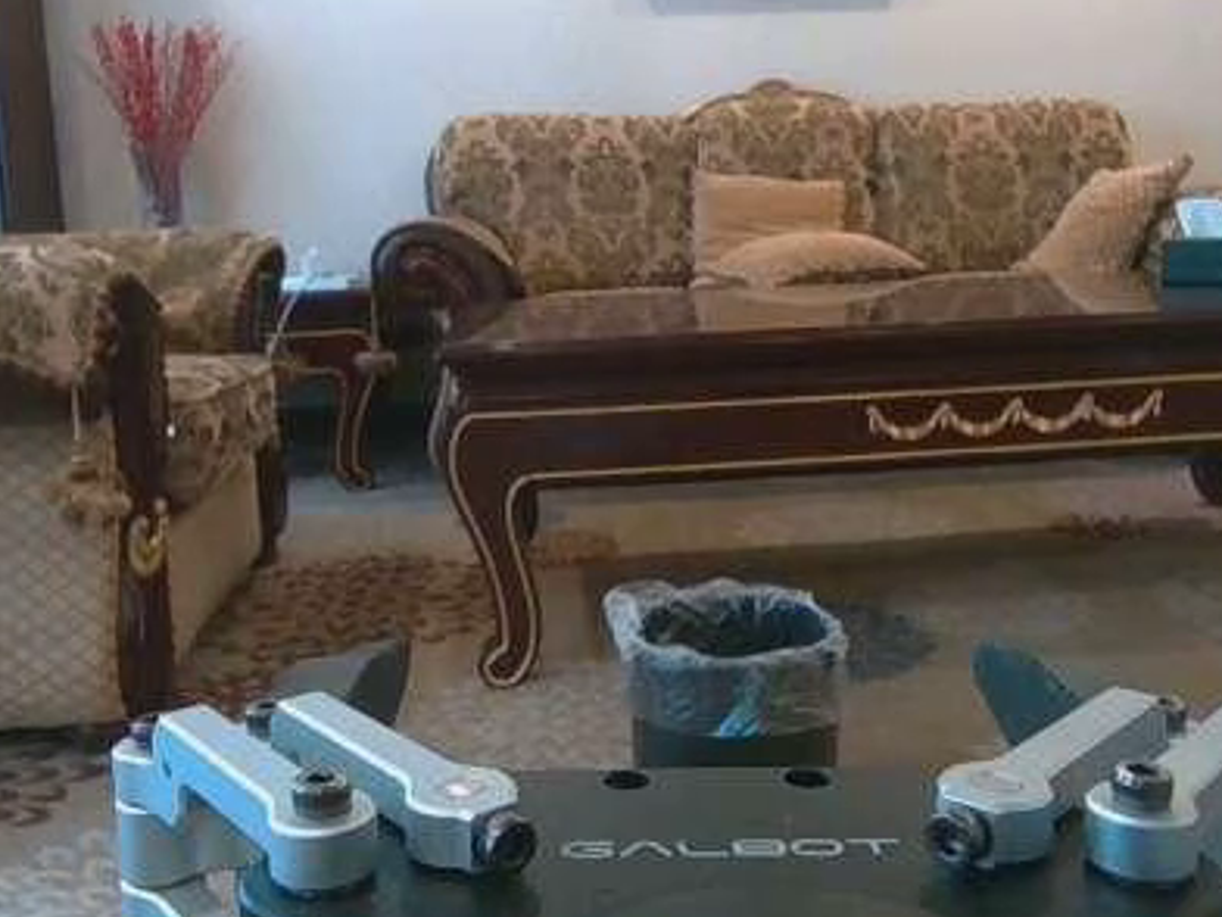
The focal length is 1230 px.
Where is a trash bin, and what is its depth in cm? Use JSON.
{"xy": [762, 669], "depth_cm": 117.6}
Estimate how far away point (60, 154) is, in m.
3.734
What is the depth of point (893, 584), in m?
2.219
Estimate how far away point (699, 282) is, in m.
3.386
